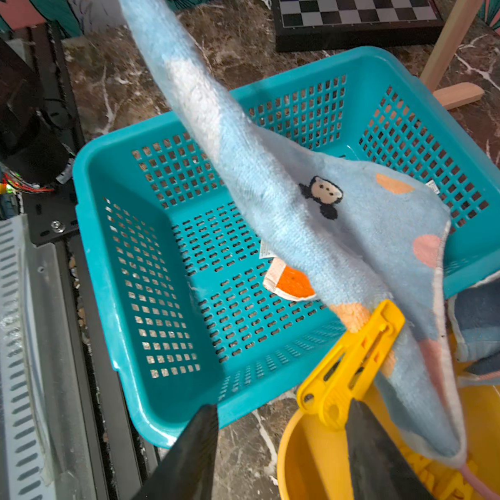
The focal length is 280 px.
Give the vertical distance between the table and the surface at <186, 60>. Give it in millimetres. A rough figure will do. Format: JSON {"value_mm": 220}
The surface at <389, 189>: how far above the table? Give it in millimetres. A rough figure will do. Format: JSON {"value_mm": 77}
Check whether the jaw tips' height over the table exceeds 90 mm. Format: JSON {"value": true}
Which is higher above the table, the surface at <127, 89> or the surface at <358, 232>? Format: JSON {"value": "surface at <358, 232>"}
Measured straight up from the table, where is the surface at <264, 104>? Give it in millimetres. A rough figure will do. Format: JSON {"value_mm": 88}
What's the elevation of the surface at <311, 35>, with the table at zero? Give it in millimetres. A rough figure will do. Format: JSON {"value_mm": 21}
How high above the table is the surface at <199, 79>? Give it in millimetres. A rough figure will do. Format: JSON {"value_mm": 217}
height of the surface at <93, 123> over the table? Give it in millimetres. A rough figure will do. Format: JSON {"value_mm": 0}
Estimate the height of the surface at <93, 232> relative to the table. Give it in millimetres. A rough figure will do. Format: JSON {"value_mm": 100}
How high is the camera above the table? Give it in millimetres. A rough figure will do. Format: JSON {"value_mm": 306}
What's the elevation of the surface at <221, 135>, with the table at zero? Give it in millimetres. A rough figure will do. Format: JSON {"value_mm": 208}
